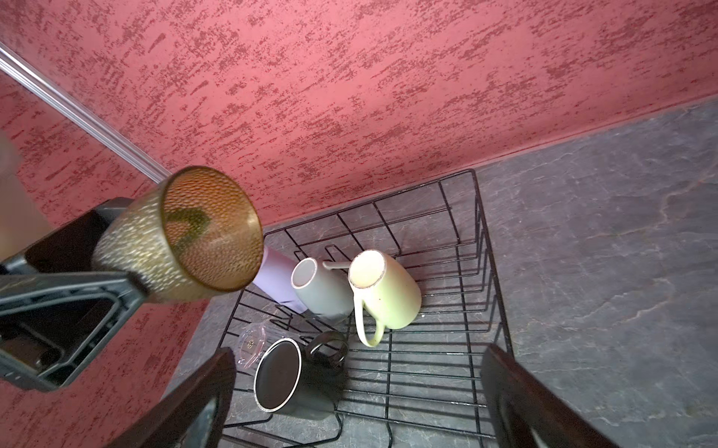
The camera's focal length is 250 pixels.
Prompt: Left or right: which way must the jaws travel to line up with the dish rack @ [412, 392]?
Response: Right, judging by the image.

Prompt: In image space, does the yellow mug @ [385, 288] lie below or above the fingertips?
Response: In the photo, the yellow mug @ [385, 288] is above the fingertips.

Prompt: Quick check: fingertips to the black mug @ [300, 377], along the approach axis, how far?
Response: Looks like 13.1 centimetres.

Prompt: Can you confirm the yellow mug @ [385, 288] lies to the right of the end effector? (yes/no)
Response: Yes

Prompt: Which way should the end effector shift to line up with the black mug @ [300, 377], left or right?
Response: Easy: left.

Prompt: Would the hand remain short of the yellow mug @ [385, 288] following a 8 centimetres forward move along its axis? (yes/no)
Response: Yes

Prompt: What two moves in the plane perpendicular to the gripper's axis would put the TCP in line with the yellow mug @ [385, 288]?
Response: It's 3.7 centimetres to the right and 12.9 centimetres down in the gripper's frame.

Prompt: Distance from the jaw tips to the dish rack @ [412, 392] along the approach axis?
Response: I'd say 14.7 centimetres.

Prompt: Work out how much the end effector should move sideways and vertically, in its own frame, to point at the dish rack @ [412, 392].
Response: Aligning the claw with the dish rack @ [412, 392] in the gripper's frame takes 7.7 centimetres to the right and 26.4 centimetres down.

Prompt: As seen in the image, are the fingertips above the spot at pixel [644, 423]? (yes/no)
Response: Yes.

